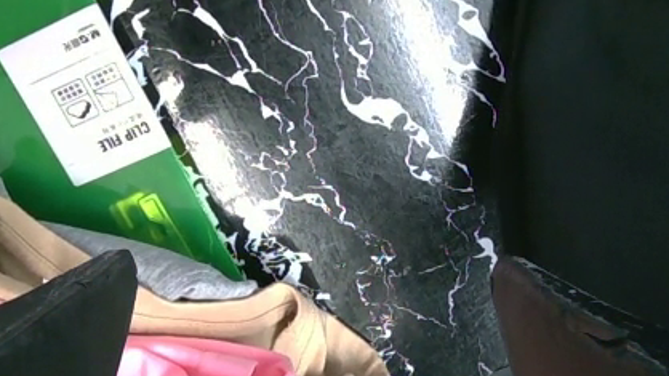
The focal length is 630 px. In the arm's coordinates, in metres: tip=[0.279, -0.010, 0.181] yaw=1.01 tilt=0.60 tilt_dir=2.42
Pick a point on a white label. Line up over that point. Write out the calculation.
White label: pixel (72, 77)
Spot straight below the gripper: (280, 138)
Error right in the picture ≈ -0.094 m
Error up in the picture ≈ 0.032 m
Picture right, in the arm's axes = (cos(yaw), sin(yaw)) = (cos(1.01), sin(1.01)) = (0.532, 0.847)
Picture up, in the arm's axes = (-sin(yaw), cos(yaw)) = (-0.847, 0.532)
Move = error right × picture right + error up × picture up = -0.094 × (0.532, 0.847) + 0.032 × (-0.847, 0.532) = (-0.077, -0.063) m
New position = tip + move = (0.279, -0.010) + (-0.077, -0.063) = (0.202, -0.073) m
Distance to move = √((-0.077)² + (-0.063)²) = 0.099 m
Lined up before moving (within 0.02 m)? 0.099 ≥ 0.02, so no
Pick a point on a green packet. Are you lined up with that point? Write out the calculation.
Green packet: pixel (16, 88)
Spot straight below the gripper: (280, 138)
Error right in the picture ≈ -0.122 m
Error up in the picture ≈ 0.026 m
Picture right, in the arm's axes = (cos(yaw), sin(yaw)) = (cos(1.01), sin(1.01)) = (0.532, 0.847)
Picture up, in the arm's axes = (-sin(yaw), cos(yaw)) = (-0.847, 0.532)
Move = error right × picture right + error up × picture up = -0.122 × (0.532, 0.847) + 0.026 × (-0.847, 0.532) = (-0.087, -0.090) m
New position = tip + move = (0.279, -0.010) + (-0.087, -0.090) = (0.192, -0.100) m
Distance to move = √((-0.087)² + (-0.090)²) = 0.125 m
Lined up (within 0.02 m)? 0.125 ≥ 0.02, so no
